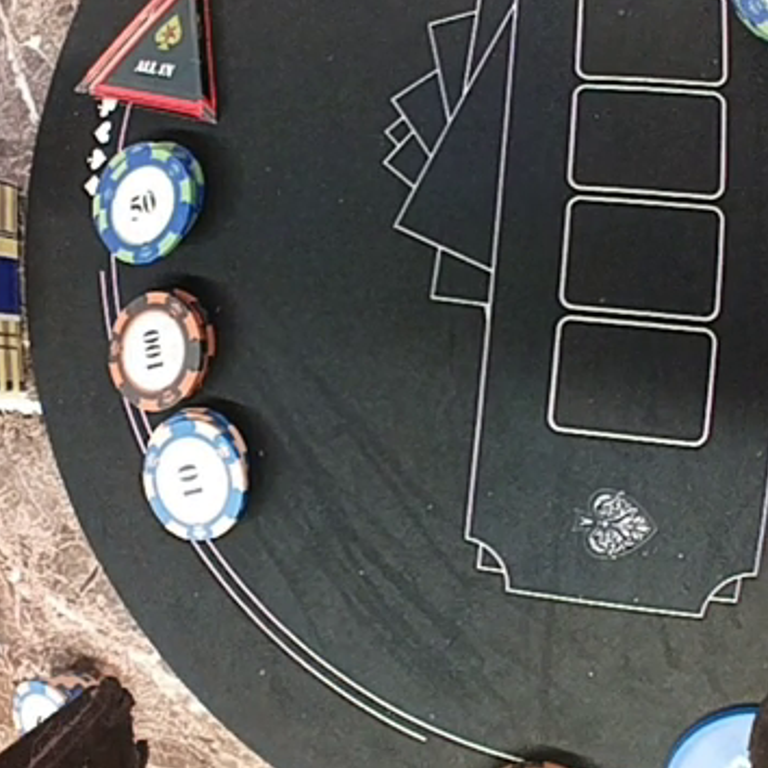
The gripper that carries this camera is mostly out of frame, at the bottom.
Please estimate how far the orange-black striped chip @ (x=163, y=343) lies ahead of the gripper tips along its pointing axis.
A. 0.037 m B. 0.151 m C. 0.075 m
B.
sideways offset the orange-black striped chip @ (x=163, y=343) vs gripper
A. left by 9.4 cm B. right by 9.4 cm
A.
